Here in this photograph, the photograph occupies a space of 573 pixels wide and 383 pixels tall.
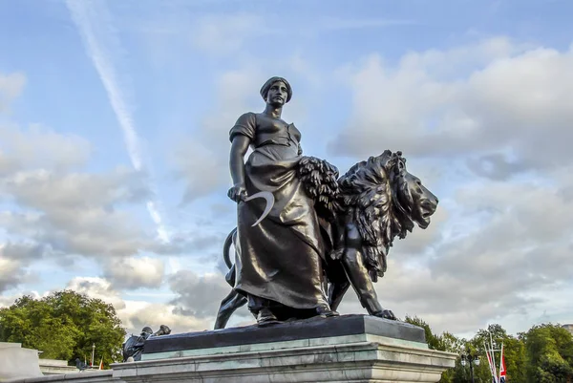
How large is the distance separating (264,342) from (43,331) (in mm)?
50925

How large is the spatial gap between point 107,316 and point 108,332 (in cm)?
416

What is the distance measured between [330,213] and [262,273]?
1193 millimetres

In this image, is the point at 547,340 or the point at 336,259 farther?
the point at 547,340

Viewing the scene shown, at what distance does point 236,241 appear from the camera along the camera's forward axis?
7.93 metres

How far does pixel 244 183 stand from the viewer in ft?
25.1

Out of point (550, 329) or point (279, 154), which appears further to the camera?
point (550, 329)

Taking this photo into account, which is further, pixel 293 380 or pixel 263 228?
pixel 263 228

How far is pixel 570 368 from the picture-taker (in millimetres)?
58719

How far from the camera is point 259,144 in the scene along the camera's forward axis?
810 cm

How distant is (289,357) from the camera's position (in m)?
6.21

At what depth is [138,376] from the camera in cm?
724

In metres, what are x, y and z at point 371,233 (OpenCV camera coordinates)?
(1.02, 0.51, 7.64)

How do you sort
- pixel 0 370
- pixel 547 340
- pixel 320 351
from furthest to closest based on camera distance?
pixel 547 340 > pixel 0 370 > pixel 320 351

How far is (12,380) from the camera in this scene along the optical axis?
11023 mm

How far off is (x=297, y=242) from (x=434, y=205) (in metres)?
2.14

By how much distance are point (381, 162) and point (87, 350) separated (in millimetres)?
52061

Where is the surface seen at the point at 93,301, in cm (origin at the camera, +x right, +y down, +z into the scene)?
(-1819, 1033, 5978)

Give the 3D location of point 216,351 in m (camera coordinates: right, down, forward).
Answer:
(-0.78, 1.76, 7.02)

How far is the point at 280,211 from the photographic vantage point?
7.33 meters

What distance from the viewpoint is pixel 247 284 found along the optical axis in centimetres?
738

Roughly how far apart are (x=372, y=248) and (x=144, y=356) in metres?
3.01

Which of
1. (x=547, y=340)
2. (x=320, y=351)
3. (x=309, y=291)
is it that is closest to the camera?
(x=320, y=351)
